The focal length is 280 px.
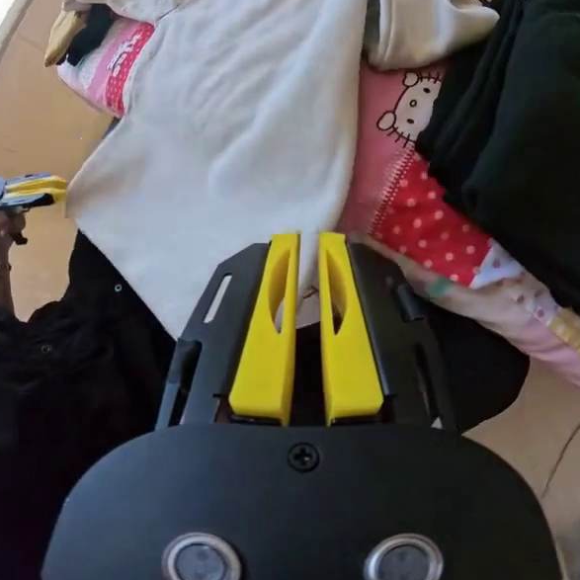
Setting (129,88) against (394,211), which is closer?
(394,211)

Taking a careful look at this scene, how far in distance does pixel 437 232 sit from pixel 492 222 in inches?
3.59

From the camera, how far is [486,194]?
0.413ft

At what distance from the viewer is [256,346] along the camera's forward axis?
0.08m

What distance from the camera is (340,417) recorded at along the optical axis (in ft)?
0.21

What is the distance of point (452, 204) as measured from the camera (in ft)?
0.66

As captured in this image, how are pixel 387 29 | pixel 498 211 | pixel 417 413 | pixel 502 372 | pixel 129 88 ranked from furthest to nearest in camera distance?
pixel 129 88 > pixel 502 372 > pixel 387 29 > pixel 498 211 > pixel 417 413

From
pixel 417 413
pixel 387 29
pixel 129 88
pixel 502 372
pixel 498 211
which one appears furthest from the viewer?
pixel 129 88

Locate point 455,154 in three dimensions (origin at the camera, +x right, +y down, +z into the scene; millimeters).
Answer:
(115, -90, 155)

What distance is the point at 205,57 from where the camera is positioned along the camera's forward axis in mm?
287

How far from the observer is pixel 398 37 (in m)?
0.17

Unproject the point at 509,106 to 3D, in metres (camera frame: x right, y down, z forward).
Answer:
(0.133, -0.106, 0.109)

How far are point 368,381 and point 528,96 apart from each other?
0.590ft

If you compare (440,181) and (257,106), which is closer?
(440,181)

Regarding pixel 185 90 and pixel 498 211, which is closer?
pixel 498 211

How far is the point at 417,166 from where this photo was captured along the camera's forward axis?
8.60 inches

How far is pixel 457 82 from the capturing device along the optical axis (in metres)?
0.17

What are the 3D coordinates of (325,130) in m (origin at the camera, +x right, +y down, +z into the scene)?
(0.032, -0.144, 0.224)

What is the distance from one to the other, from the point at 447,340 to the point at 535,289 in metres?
0.11

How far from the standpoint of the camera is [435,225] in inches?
8.68

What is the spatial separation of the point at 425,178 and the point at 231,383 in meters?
0.23

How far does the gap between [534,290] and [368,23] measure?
0.31 m

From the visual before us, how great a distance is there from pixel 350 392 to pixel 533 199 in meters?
0.15
